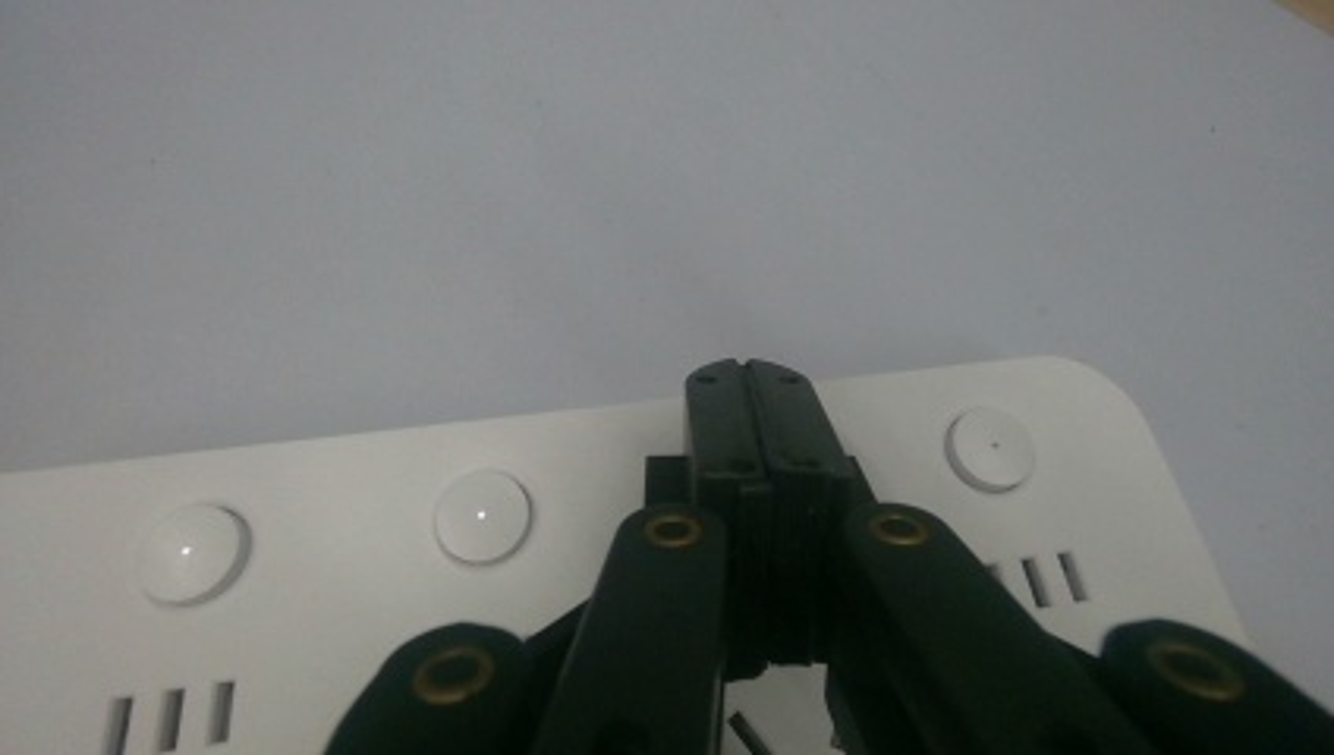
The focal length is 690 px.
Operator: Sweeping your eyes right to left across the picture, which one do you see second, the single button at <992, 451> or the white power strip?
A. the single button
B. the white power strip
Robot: B.
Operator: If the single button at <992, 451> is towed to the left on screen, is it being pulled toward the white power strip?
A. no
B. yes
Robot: B.
